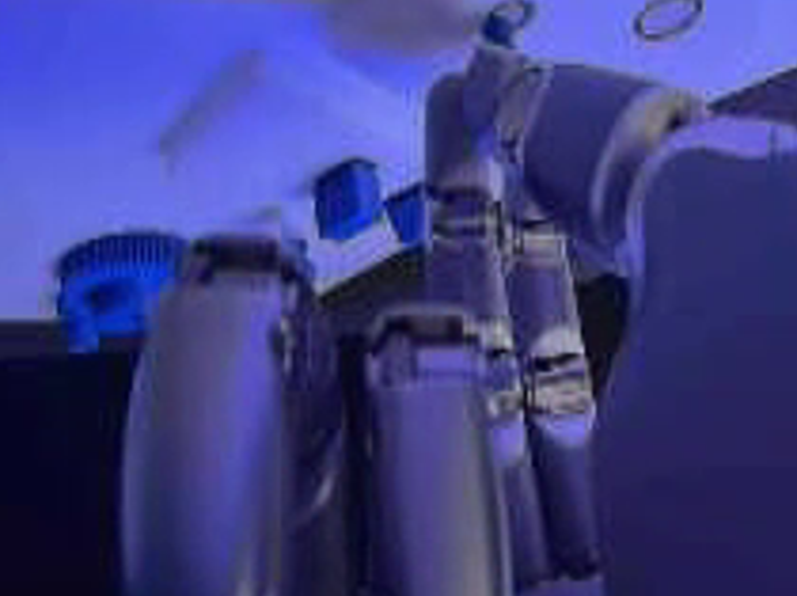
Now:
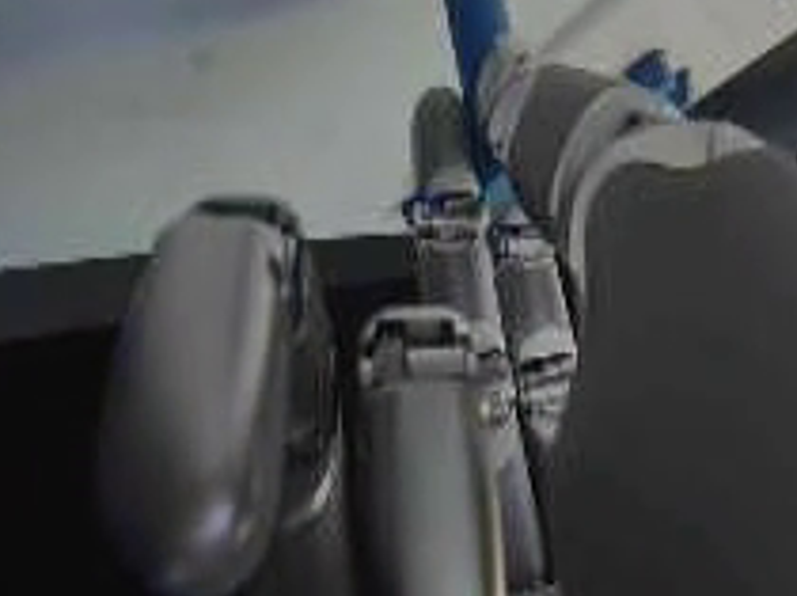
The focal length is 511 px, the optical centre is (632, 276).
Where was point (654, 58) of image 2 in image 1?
[349, 169]
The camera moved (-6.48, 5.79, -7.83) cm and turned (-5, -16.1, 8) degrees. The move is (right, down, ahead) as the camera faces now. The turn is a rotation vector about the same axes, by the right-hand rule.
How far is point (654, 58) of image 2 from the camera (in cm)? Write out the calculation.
Same point in image 1: (349, 169)
Lens distortion: too large to triangulate
Depth by eye ≈ 25.1 cm
